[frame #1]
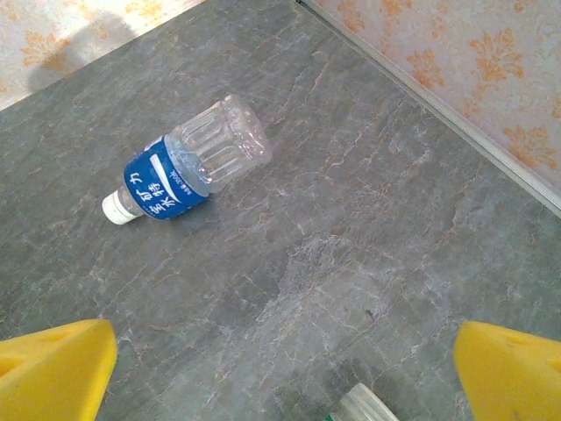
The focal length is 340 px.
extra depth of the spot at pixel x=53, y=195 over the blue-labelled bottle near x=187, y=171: 0.08 m
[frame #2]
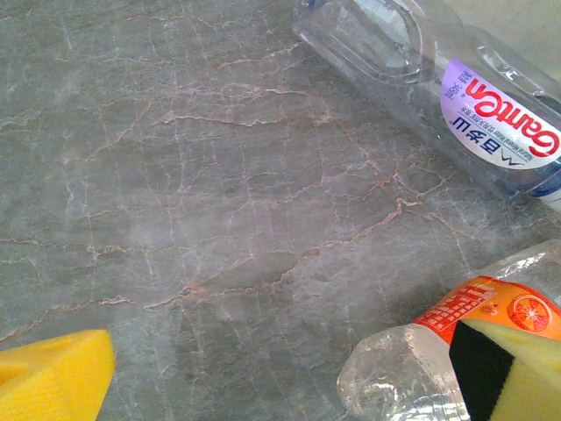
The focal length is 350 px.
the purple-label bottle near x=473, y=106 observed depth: 0.16 m
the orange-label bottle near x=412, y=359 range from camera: 0.14 m
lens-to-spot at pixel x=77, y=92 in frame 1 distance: 0.44 m
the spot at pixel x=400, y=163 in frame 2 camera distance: 0.20 m
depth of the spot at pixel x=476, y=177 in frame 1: 0.30 m
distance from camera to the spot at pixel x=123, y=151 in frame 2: 0.20 m
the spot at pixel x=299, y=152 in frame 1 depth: 0.34 m
